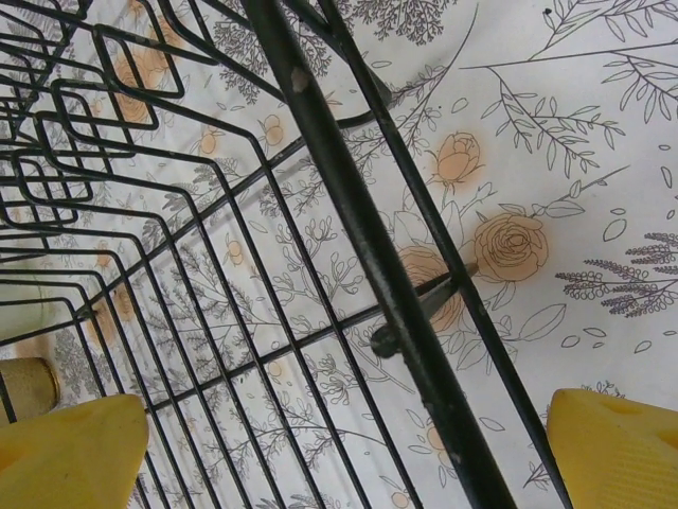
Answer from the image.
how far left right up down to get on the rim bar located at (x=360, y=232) Slide 0.1 centimeters to the right and 5.1 centimeters up.
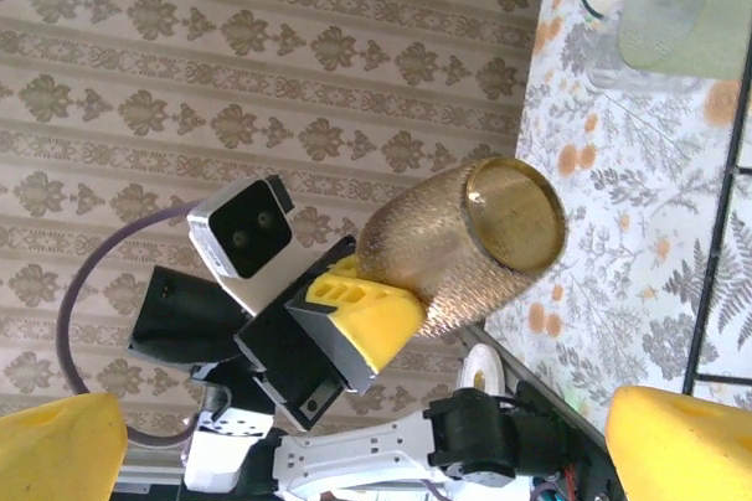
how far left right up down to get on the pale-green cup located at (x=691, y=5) Slide 19.8 centimeters to the right and 7.1 centimeters up.
